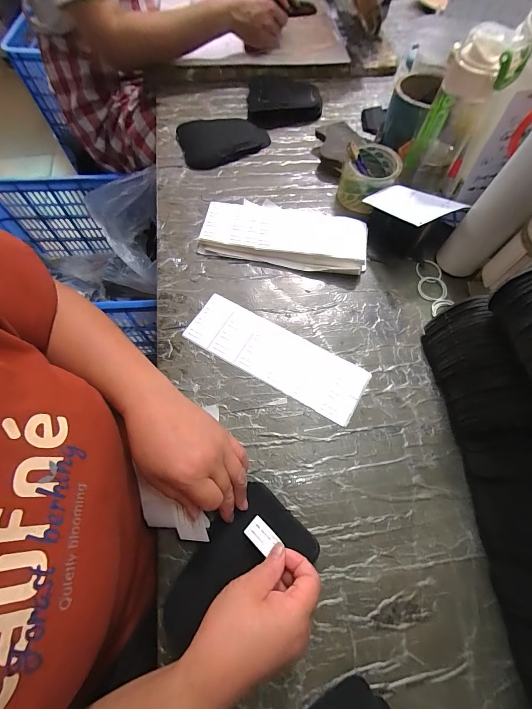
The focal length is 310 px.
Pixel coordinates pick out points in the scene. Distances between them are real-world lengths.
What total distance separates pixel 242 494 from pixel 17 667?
0.192 metres

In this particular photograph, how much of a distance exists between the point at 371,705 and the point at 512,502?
22.9cm

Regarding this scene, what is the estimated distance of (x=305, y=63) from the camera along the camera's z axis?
67.6cm

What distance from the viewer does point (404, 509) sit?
35.8 centimetres

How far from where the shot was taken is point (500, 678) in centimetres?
29.8

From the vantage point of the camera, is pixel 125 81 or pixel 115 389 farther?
pixel 125 81

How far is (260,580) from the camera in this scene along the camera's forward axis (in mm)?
265

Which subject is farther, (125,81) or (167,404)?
(125,81)

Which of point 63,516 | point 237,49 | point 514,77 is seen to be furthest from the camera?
point 237,49

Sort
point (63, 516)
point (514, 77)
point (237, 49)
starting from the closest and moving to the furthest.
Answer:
point (63, 516) < point (514, 77) < point (237, 49)

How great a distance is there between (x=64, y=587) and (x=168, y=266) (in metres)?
0.399

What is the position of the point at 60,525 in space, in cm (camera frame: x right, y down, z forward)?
(-14.4, 12.0, 21.7)

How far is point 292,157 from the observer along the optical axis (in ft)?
1.960

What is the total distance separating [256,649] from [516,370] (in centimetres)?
33.3

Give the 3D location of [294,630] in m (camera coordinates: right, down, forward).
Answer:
(0.022, 0.209, 0.235)

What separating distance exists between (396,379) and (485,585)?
237 mm

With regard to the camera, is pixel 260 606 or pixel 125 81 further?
pixel 125 81

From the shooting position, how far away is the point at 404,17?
78.7 centimetres

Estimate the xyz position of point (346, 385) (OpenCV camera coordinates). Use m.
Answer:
(0.108, 0.041, 0.417)

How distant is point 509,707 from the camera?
0.949 ft

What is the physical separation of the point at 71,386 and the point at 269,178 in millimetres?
494

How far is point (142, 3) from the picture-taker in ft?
2.103

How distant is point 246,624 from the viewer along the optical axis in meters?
0.233
